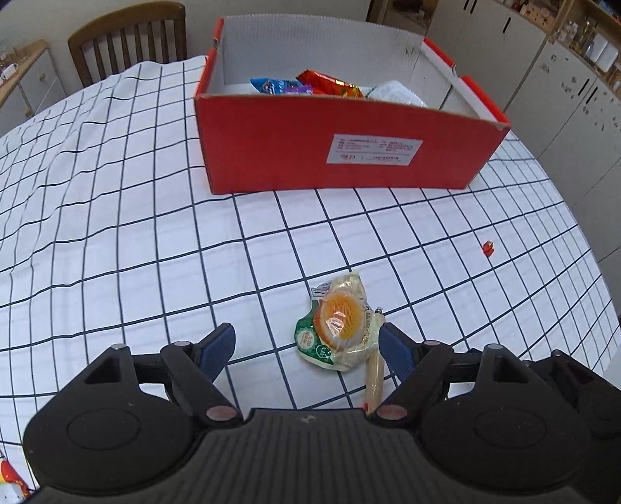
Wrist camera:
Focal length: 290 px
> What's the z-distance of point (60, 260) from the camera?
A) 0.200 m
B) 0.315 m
A
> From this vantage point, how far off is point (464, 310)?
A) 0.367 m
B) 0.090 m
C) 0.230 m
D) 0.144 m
C
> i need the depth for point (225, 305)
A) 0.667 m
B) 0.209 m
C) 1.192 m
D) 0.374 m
B
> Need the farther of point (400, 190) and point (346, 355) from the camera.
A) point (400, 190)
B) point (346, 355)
A
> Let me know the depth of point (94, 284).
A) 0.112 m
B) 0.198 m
B
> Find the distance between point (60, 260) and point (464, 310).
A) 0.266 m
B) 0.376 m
B
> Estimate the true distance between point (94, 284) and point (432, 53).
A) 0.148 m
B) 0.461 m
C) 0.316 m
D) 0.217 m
B
